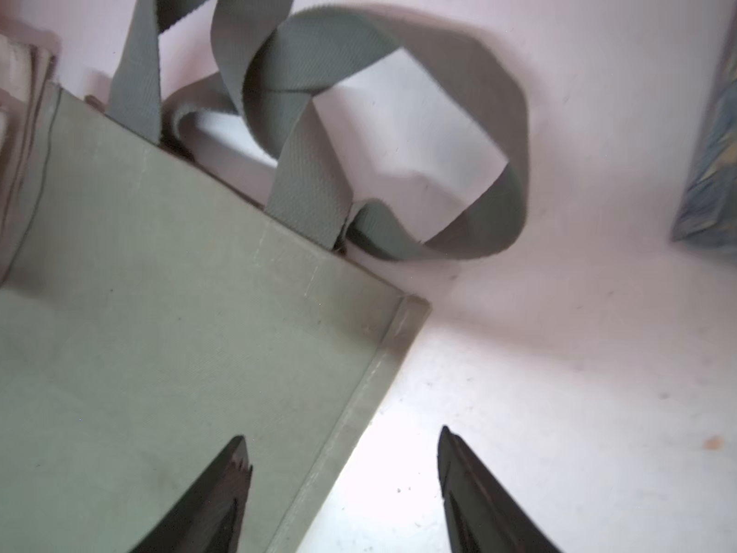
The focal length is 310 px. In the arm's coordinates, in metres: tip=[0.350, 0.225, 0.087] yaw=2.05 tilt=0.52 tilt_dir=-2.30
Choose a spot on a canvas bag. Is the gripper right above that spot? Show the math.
Canvas bag: pixel (167, 321)
Going straight down, the gripper lands at: (378, 379)
Error right in the picture ≈ -0.122 m
Error up in the picture ≈ 0.027 m
Picture right, in the arm's axes = (cos(yaw), sin(yaw)) = (cos(2.05), sin(2.05)) = (-0.461, 0.887)
Picture up, in the arm's axes = (-sin(yaw), cos(yaw)) = (-0.887, -0.461)
Move = error right × picture right + error up × picture up = -0.122 × (-0.461, 0.887) + 0.027 × (-0.887, -0.461) = (0.032, -0.121) m
New position = tip + move = (0.350, 0.225) + (0.032, -0.121) = (0.382, 0.104) m
Distance to move = √(0.032² + (-0.121)²) = 0.125 m
Lined up (within 0.02 m)? 0.125 ≥ 0.02, so no
